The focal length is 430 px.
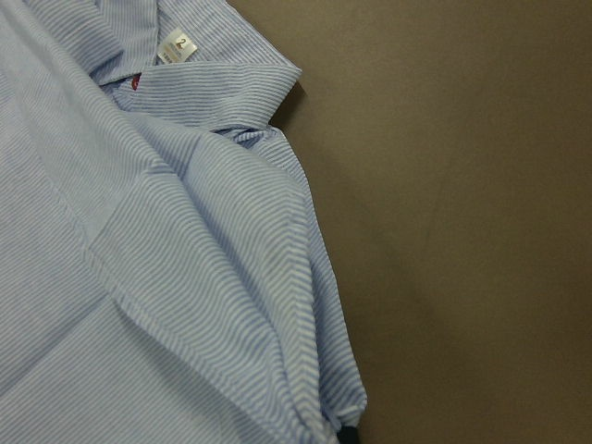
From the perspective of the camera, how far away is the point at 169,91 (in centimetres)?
25.3

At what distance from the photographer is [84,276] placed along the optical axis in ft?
0.789

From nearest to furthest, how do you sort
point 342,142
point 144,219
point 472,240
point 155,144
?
point 144,219
point 155,144
point 472,240
point 342,142

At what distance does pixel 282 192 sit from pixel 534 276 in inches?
5.75

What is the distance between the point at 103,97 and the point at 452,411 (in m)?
0.243

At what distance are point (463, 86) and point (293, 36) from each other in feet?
0.372

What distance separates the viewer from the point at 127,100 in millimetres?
259

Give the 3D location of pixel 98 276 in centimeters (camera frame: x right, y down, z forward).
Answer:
(-9.2, 2.6, 19.7)

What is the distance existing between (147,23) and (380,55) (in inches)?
6.03

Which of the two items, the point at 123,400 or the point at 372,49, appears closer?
the point at 123,400

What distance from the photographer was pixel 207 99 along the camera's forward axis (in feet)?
0.828

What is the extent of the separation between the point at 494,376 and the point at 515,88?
162 mm

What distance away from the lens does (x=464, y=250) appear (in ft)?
0.772

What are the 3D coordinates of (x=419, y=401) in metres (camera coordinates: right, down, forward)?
(0.064, 0.095, 0.225)

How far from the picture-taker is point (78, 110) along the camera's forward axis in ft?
0.730

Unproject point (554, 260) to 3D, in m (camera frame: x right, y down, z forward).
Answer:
(0.136, 0.021, 0.226)

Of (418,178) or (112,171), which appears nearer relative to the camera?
(112,171)

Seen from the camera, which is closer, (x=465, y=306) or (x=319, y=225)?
(x=465, y=306)

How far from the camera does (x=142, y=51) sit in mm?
277

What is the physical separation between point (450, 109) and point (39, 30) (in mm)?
243

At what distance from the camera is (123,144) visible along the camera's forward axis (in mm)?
201

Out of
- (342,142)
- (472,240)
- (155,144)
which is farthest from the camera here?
(342,142)

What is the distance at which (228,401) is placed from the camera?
0.684 feet
